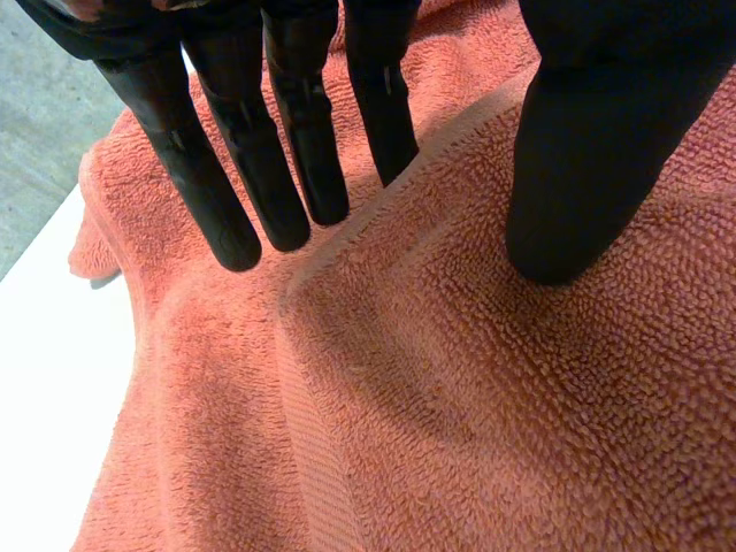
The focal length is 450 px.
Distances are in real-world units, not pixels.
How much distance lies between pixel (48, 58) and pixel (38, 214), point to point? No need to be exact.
My estimate is 0.19 m.
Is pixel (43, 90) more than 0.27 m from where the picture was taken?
yes
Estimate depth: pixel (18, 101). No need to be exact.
Depth: 0.52 m.
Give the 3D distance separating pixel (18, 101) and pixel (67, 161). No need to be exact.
I get 0.08 m.
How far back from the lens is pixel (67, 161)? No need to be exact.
Looks like 0.56 m.
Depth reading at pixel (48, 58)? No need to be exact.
Estimated at 0.54 m.
